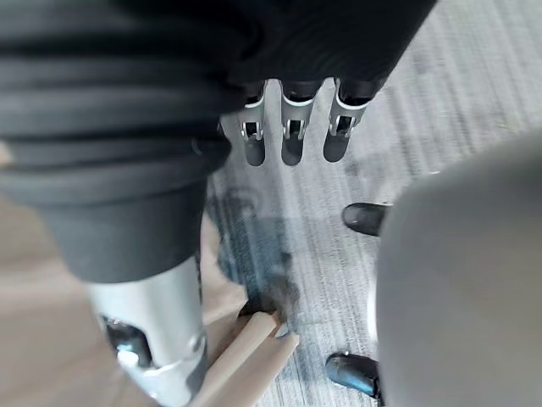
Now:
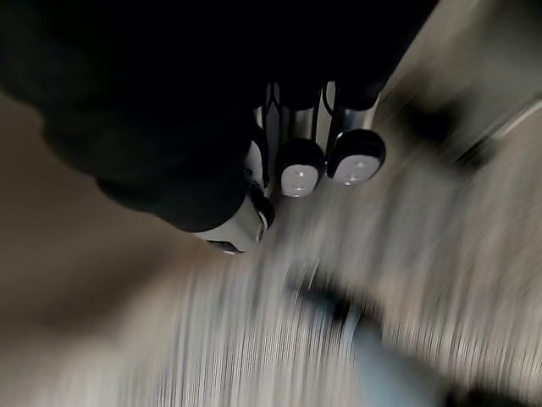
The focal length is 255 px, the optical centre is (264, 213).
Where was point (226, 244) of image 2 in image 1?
on the gripper
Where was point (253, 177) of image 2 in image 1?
moved
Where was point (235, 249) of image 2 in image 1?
on the gripper
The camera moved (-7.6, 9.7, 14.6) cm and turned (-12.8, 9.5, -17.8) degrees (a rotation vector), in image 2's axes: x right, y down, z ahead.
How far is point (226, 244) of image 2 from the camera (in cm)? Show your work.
Same point in image 1: it moves with the camera, so can't triangulate
Depth by eye ≈ 8.3 cm
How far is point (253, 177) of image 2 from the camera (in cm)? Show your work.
Same point in image 1: it moved, so can't triangulate
Depth by eye ≈ 8.3 cm
